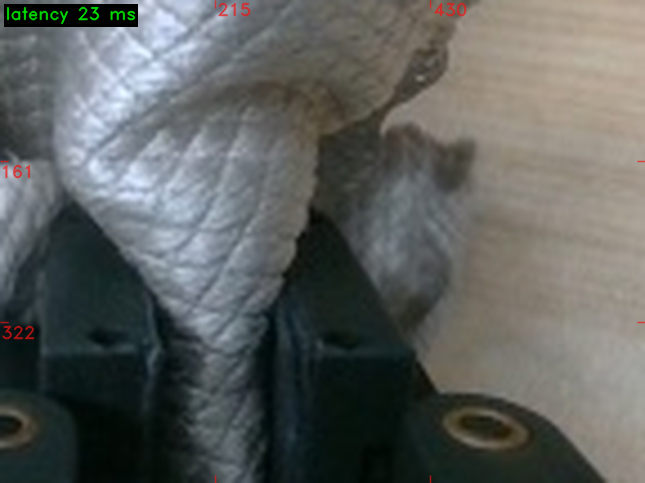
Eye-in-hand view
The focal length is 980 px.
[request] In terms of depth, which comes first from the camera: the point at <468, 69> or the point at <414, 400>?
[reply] point at <414, 400>
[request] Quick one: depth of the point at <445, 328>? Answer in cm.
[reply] 11
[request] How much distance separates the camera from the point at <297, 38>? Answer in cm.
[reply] 7
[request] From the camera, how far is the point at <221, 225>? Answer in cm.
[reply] 8
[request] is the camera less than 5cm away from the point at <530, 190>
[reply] no
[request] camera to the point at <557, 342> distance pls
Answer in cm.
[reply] 12
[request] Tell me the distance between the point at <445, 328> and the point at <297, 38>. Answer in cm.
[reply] 5
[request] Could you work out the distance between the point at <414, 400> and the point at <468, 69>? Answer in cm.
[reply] 7
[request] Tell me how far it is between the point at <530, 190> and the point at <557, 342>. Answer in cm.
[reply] 2
